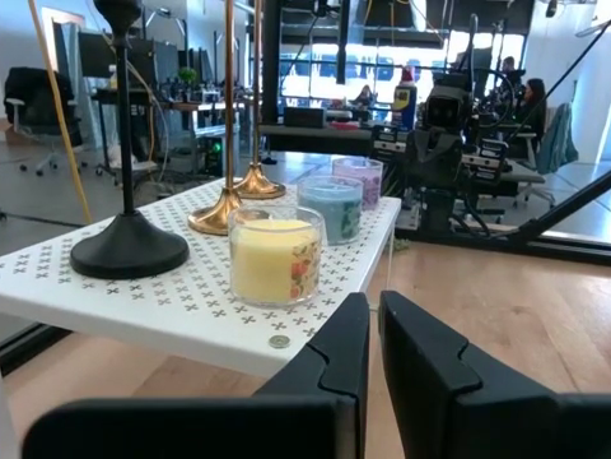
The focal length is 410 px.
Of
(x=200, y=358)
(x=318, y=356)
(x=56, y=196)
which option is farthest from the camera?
(x=56, y=196)

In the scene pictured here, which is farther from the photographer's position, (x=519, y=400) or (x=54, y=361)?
(x=54, y=361)

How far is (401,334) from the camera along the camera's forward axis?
0.267ft

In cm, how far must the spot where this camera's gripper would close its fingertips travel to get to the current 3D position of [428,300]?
44.4

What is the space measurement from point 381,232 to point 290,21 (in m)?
1.053

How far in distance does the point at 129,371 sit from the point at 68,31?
4.830 meters

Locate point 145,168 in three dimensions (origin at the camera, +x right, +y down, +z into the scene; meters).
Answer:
(-1.661, -0.631, 4.405)

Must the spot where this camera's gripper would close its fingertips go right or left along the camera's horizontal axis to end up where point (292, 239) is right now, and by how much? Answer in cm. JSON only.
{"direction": "left", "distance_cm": 2.3}

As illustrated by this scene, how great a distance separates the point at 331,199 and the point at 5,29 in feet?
19.638

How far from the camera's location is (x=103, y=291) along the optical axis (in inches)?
8.87

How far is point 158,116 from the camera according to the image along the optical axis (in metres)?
4.693

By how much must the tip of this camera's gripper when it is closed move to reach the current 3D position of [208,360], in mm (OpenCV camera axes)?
(-60, 38, 77)

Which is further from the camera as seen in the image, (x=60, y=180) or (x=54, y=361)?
(x=60, y=180)

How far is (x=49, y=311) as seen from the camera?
21.1 cm

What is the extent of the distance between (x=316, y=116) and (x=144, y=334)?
38.86 inches

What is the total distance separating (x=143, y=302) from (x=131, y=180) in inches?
3.27

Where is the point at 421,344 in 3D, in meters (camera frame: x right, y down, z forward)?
(0.021, 0.021, 0.073)

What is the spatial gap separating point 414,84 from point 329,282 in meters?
0.937

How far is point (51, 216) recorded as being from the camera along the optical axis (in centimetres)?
334.7

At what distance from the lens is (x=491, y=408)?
1.82 inches

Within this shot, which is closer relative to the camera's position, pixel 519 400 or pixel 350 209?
pixel 519 400

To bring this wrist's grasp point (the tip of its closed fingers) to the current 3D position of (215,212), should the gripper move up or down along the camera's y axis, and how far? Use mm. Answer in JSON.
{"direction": "up", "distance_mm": 34}

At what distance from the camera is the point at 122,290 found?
228 mm

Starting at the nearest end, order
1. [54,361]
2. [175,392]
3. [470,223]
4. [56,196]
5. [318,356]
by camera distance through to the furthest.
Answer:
[318,356]
[175,392]
[54,361]
[470,223]
[56,196]

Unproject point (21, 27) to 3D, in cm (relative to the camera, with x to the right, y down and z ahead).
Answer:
(-318.9, -226.8, 481.2)

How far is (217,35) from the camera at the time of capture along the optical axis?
537.3cm

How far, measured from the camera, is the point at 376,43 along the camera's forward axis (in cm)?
229.6
